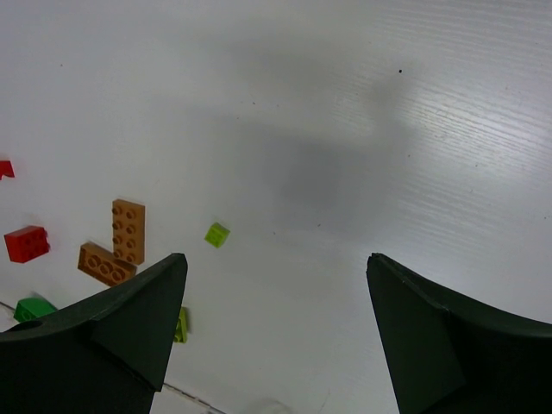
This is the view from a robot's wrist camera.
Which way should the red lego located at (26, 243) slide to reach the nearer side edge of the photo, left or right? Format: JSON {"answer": "left"}
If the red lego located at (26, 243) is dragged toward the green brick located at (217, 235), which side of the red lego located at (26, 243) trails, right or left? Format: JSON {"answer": "left"}
